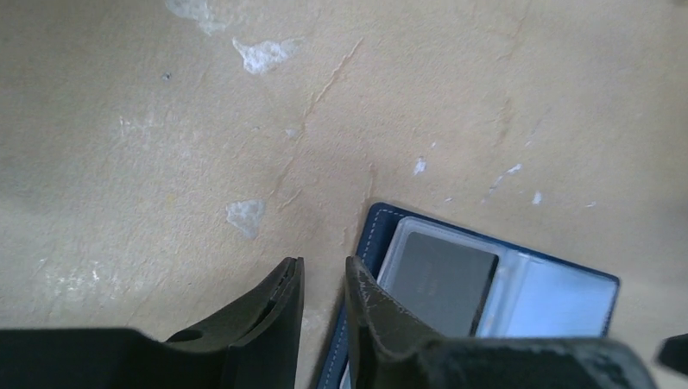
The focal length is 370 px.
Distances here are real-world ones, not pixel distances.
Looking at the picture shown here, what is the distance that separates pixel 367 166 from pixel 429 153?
0.033 meters

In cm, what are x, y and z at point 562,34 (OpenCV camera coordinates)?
(11.5, -8.5, 19.6)

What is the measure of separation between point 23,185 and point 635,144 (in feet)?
0.990

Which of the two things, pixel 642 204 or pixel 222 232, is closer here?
pixel 222 232

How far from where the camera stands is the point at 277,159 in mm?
164

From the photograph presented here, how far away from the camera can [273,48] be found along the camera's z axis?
0.161 m

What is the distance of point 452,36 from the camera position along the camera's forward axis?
0.594 ft

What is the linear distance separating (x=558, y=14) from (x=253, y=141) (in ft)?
0.560

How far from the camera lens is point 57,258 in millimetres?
146

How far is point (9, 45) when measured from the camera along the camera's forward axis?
137 millimetres

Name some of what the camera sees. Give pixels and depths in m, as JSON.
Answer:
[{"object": "dark card", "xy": [442, 281], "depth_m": 0.176}]

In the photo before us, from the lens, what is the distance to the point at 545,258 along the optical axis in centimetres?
19.6

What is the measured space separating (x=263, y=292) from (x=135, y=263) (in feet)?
0.275

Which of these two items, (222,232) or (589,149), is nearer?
(222,232)

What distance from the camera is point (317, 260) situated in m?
0.172

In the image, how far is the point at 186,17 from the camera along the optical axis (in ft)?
0.497

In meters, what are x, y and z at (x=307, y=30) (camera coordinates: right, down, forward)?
(-0.016, -0.072, 0.164)
